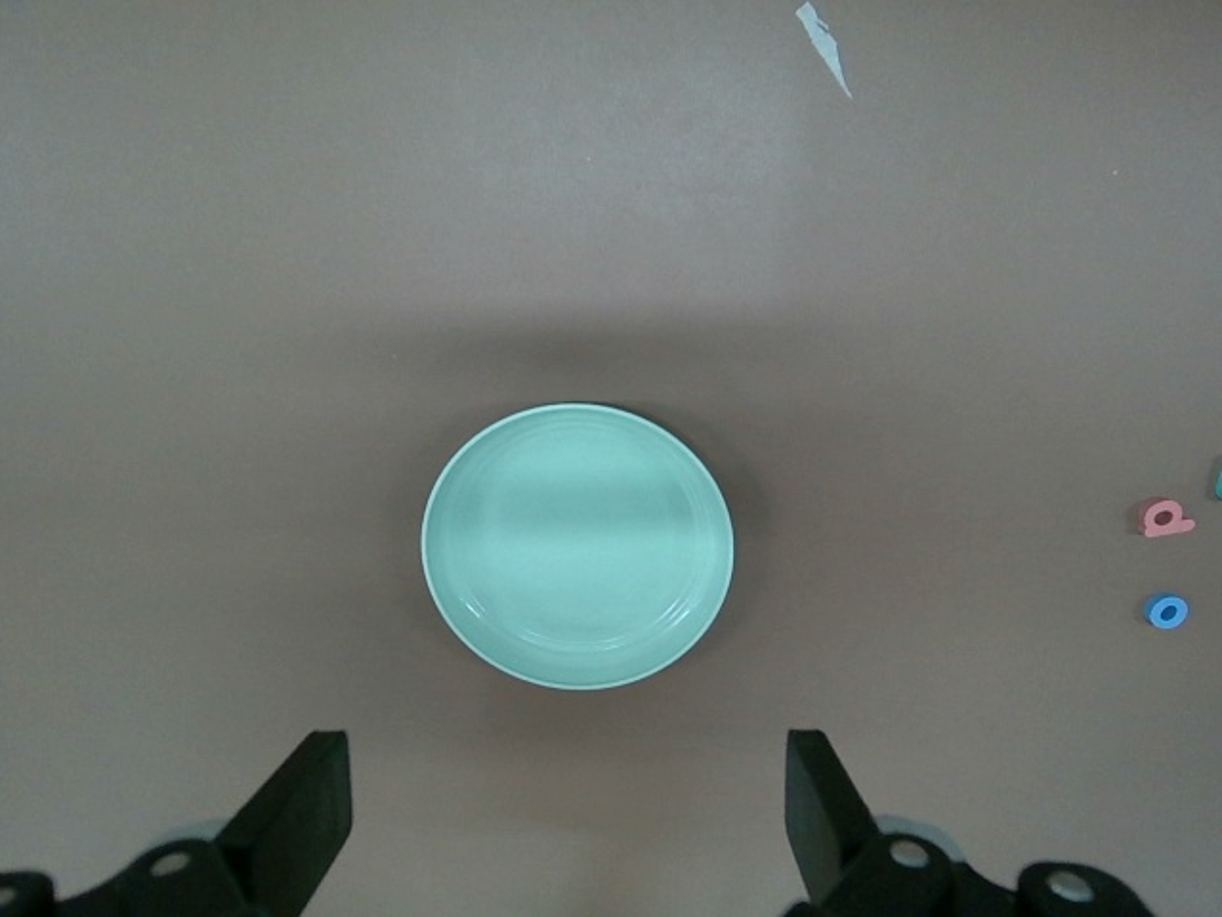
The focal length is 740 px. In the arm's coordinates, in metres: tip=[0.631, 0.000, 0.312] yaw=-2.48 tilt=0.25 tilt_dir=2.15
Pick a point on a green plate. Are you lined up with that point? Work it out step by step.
Green plate: at (579, 535)
Going straight down, the gripper lands at: (607, 408)
Gap right in the image: about -0.021 m
Gap up in the image: about -0.090 m
Image right, in the arm's axes = (cos(yaw), sin(yaw)) = (cos(-2.48), sin(-2.48)) = (-0.789, -0.614)
Image up, in the arm's axes = (-sin(yaw), cos(yaw)) = (0.614, -0.789)
Move = gap right * image right + gap up * image up = -0.021 * (-0.789, -0.614) + (-0.090) * (0.614, -0.789) = (-0.039, 0.084) m
Goal = tip + move = (0.631, 0.000) + (-0.039, 0.084) = (0.592, 0.084) m
Distance to move = sqrt((-0.039)^2 + 0.084^2) = 0.093 m
Lined up (within 0.02 m)? 0.093 >= 0.02, so no
